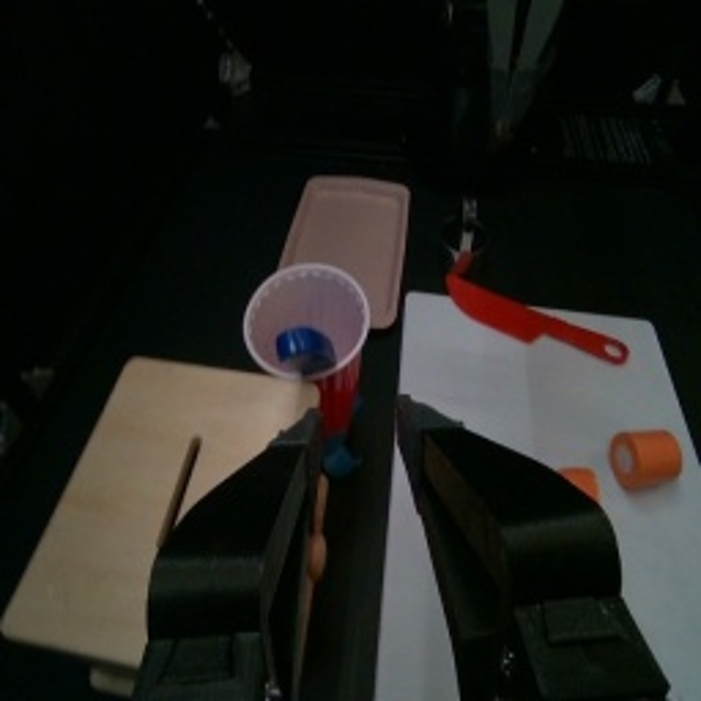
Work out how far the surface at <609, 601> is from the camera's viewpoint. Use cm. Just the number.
7.1
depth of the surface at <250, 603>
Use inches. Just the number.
2.7
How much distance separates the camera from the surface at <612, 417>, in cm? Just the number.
38.6
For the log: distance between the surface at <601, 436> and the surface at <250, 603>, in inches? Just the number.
15.3
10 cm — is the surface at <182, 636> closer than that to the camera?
Yes
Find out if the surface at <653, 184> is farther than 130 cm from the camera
No
